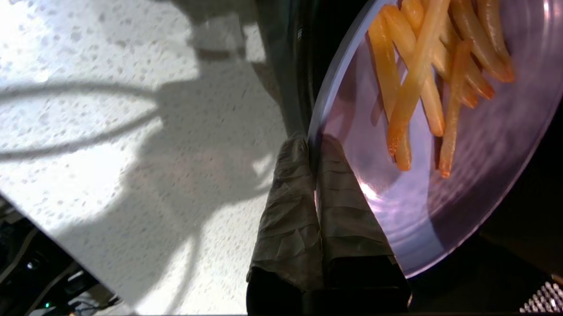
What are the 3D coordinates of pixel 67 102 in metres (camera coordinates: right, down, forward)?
(-0.120, -0.031, 0.163)

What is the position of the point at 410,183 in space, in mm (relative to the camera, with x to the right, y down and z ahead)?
(89, 18, 200)

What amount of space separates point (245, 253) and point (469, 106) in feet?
0.74

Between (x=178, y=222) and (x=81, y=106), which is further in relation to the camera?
(x=178, y=222)

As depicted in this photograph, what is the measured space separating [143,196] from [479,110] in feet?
0.80

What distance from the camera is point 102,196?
0.632 ft

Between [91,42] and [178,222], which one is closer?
[91,42]

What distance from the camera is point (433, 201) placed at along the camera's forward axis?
0.21 m

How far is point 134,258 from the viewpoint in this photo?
224 mm

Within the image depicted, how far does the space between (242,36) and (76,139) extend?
0.12 meters

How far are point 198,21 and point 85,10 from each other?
0.06 meters

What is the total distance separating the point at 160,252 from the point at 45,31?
167 millimetres

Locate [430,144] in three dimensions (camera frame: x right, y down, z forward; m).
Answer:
(0.098, -0.009, 0.192)

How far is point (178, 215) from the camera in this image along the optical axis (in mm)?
229

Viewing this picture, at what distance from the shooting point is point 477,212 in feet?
0.71

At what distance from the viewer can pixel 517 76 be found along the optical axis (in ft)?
0.62

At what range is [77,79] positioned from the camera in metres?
0.16

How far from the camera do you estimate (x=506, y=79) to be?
187 millimetres

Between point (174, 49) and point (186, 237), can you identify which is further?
point (186, 237)

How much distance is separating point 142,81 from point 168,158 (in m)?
0.06

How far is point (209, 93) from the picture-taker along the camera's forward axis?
203mm
